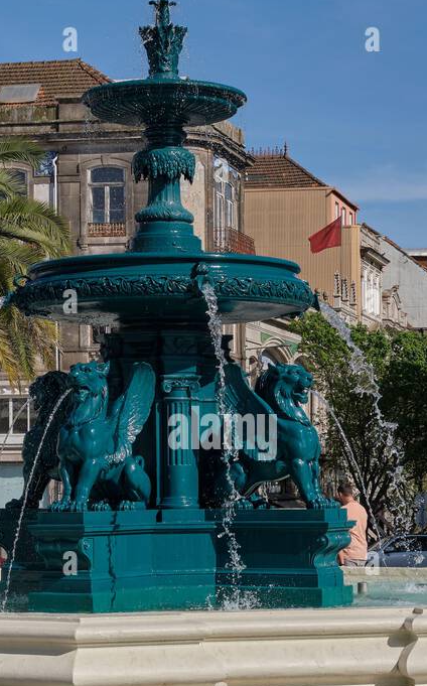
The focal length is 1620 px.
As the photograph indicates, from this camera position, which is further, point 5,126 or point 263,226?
point 263,226

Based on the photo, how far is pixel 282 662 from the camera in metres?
9.53

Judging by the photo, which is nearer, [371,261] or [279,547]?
[279,547]

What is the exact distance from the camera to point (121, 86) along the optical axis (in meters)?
12.9

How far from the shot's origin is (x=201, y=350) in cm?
1271

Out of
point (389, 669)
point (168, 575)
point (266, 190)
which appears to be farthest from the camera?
point (266, 190)

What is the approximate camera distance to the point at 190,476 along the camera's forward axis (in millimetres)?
12381

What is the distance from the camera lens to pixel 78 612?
10827 mm

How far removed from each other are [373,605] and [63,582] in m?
2.32

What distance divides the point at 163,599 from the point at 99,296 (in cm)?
231

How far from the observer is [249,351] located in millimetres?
51126

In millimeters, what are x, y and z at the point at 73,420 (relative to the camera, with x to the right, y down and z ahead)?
(-1001, 552, 11508)

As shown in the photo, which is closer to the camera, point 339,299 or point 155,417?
point 155,417

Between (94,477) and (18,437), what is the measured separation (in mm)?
37072

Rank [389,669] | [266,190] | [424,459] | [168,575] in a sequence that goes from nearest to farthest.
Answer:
[389,669]
[168,575]
[424,459]
[266,190]

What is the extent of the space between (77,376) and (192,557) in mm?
1691

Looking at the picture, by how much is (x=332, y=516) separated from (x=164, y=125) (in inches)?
143

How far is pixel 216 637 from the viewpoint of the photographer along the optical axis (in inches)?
371

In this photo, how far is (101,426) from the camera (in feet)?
38.2

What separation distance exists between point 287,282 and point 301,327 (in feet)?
117

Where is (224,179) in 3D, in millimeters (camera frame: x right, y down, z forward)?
(333, -5095, 51273)

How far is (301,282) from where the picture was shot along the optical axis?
42.1 feet

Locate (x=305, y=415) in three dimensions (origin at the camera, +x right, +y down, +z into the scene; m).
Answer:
(0.69, 0.54, 12.10)
